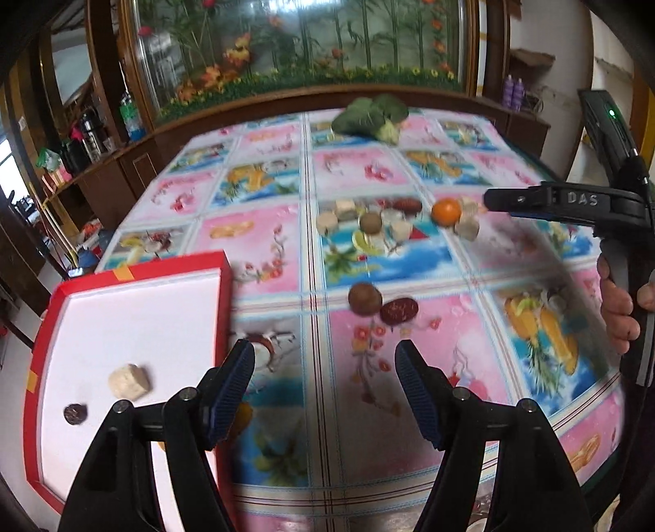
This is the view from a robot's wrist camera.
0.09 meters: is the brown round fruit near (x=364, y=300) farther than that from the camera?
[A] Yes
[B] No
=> A
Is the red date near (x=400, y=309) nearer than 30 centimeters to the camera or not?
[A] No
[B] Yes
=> B
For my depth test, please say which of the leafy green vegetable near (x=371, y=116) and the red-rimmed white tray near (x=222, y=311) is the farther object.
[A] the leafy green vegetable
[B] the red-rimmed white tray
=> A
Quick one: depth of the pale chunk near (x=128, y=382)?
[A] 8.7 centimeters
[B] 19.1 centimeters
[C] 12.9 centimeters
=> C
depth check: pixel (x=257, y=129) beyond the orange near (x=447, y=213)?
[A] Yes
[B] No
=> A
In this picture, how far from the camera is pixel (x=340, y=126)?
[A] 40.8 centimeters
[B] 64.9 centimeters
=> A
